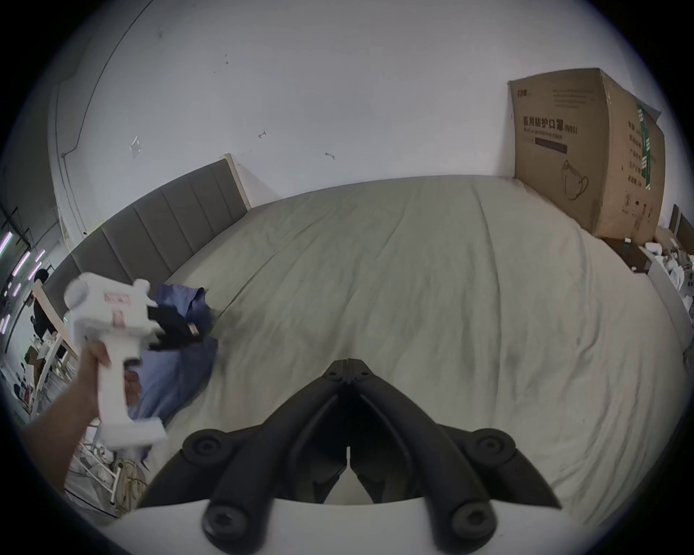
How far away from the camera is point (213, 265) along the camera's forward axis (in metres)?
0.57

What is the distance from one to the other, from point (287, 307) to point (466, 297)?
0.28 metres

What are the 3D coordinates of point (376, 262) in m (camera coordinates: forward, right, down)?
(0.377, 0.055, -0.028)

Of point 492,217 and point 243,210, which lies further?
point 243,210

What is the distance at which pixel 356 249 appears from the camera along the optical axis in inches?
16.95

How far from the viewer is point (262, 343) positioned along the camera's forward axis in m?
0.28

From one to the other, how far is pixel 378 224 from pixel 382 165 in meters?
0.55

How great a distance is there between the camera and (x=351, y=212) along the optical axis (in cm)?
61.1

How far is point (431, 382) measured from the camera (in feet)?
0.62

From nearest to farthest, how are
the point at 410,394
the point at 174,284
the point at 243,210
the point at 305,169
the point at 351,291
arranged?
the point at 410,394 < the point at 351,291 < the point at 174,284 < the point at 305,169 < the point at 243,210

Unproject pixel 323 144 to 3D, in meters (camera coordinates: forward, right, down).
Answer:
(0.864, -0.115, -0.651)

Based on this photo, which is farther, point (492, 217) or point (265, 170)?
point (265, 170)

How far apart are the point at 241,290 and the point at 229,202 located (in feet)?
2.74

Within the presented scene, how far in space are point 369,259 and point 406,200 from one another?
0.34 meters

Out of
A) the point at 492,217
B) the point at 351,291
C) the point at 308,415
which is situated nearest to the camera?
the point at 308,415

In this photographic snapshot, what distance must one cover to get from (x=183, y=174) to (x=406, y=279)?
5.431 ft

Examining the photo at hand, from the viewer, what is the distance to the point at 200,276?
1.771 feet

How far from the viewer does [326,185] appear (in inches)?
39.55

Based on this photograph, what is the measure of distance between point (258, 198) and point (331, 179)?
1.568ft

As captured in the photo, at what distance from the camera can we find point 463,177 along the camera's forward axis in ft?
2.44

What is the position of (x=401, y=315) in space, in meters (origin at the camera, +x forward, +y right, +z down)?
(0.270, 0.074, 0.051)

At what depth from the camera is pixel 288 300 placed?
34.7 cm
